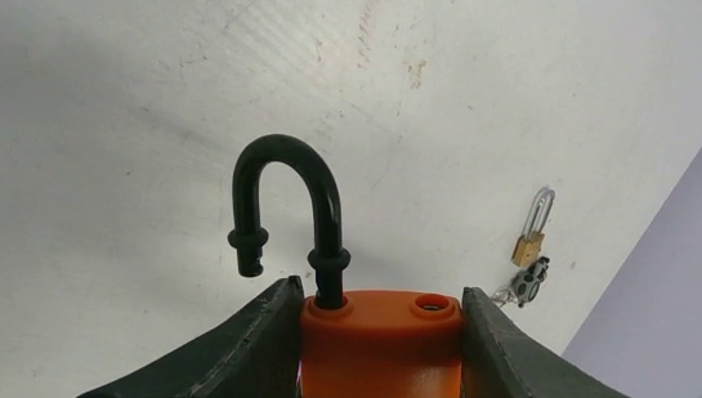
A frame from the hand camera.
Q: What is the distance between the camera and point column 356, row 41, in inches? Format: JSON
A: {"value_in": 10.5}
Q: What distance is point column 308, row 113 from the camera at, in inches? Format: JSON
A: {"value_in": 10.6}
Q: depth from camera for point column 700, row 142
In inches, please. Format: JSON
A: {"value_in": 28.0}
